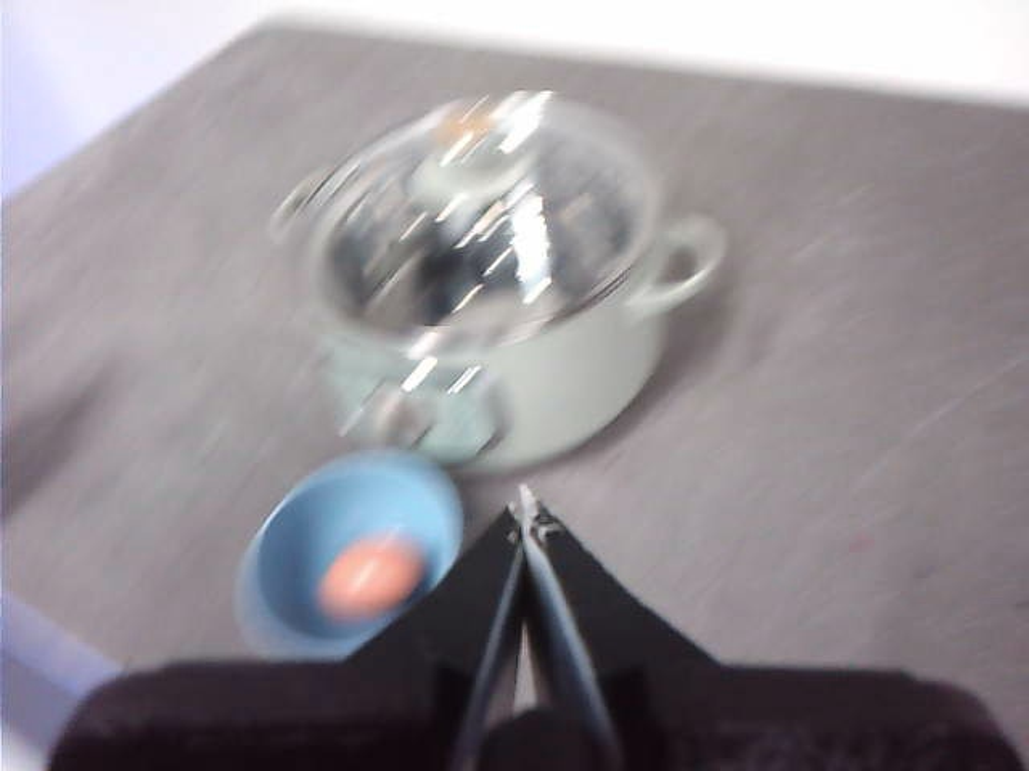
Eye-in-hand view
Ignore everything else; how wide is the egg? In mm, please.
45
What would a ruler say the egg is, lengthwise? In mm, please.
69
